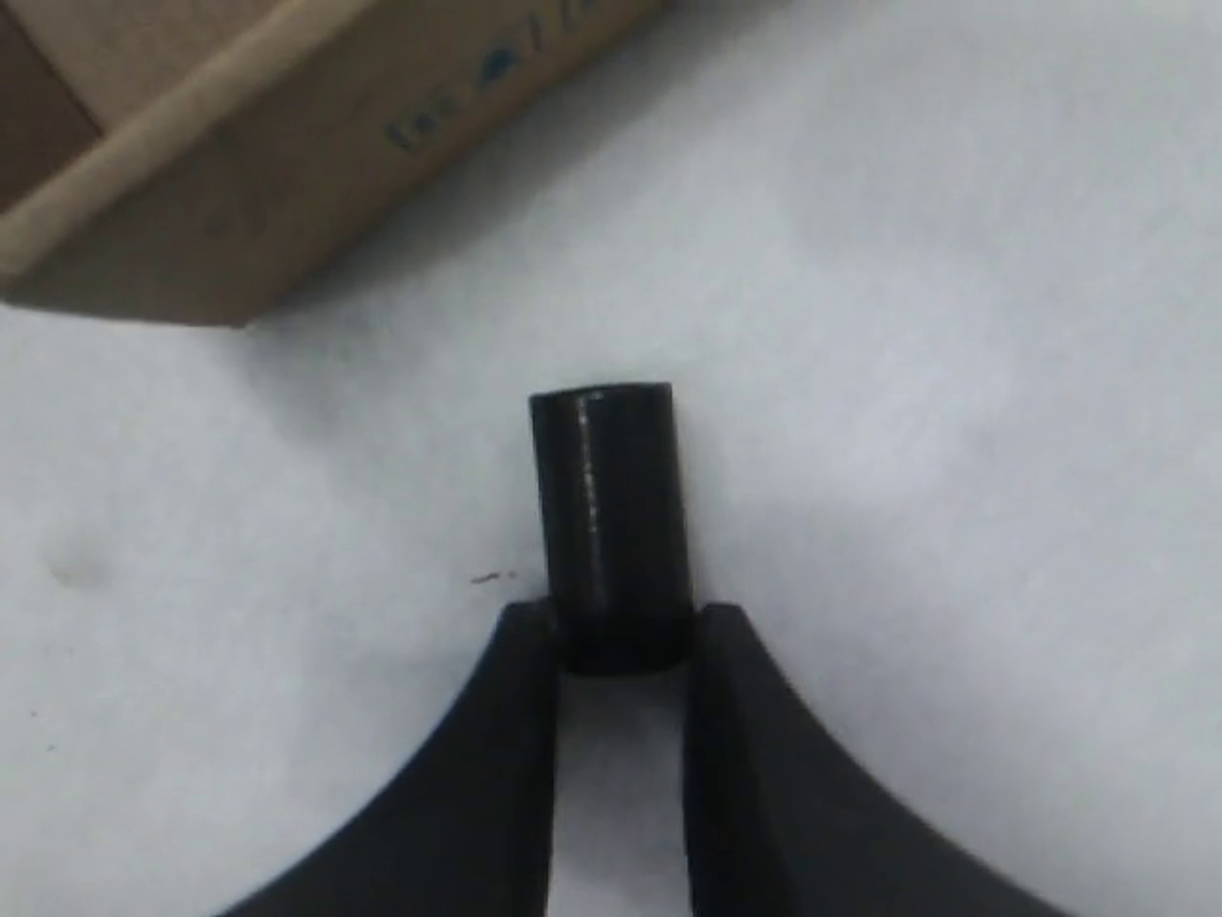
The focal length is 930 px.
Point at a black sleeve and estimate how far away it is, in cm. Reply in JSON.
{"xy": [611, 514], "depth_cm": 11.0}
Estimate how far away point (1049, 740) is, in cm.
13.2
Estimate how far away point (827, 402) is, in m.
0.129
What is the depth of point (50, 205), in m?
0.071
